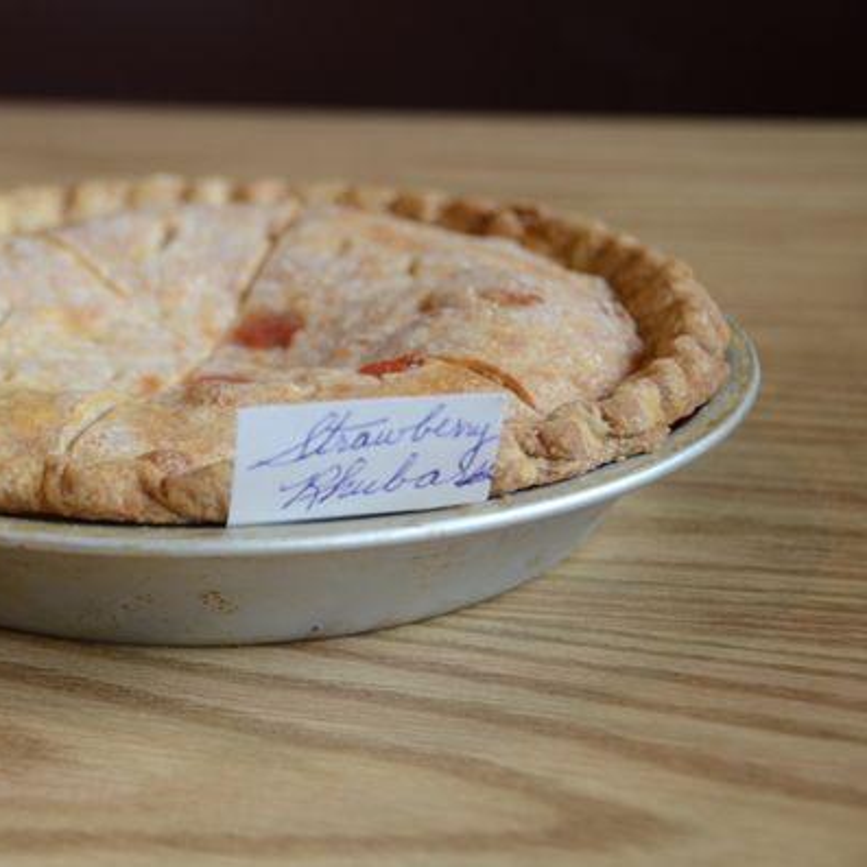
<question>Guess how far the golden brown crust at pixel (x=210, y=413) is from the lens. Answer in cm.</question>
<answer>Around 53.2cm</answer>
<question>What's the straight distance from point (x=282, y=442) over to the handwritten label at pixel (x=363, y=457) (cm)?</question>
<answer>Around 1.7cm</answer>
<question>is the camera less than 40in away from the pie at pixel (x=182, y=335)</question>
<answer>Yes</answer>
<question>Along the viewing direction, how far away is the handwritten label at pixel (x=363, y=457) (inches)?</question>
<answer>Around 19.6in</answer>
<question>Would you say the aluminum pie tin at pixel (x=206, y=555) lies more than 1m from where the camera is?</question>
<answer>No</answer>
